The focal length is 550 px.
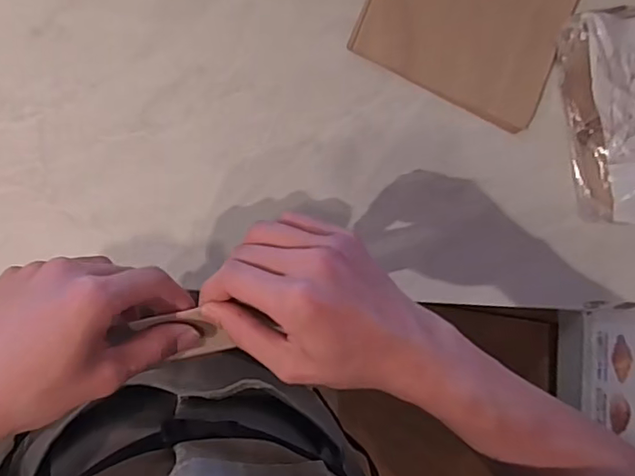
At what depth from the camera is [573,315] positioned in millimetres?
648

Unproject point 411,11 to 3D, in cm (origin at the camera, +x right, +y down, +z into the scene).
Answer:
(9.1, -23.1, 58.1)

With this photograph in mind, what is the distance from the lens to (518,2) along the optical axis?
0.618 m

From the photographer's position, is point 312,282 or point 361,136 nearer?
point 312,282

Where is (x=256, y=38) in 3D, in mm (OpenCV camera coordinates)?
(-65, -200, 549)

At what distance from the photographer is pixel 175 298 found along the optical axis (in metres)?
0.327

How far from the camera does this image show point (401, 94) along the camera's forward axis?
57.9cm

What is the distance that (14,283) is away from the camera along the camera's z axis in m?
0.287

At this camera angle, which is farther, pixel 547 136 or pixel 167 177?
pixel 547 136

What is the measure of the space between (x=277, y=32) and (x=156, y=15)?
12.1 centimetres

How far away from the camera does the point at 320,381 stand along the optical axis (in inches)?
12.63

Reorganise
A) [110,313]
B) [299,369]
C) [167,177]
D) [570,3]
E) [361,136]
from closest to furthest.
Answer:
[110,313] < [299,369] < [167,177] < [361,136] < [570,3]

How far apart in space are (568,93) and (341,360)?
444mm

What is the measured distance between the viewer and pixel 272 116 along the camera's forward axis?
0.545 m

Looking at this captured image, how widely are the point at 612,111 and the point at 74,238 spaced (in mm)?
527

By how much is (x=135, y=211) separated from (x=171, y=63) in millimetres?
149

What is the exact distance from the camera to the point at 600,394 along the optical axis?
2.056 ft

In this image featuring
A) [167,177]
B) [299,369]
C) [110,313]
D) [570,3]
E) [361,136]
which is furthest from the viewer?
[570,3]

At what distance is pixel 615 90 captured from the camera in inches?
22.64

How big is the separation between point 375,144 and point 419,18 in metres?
0.137

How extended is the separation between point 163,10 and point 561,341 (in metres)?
0.555

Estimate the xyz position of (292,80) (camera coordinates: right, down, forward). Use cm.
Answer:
(-2.9, -15.7, 55.1)
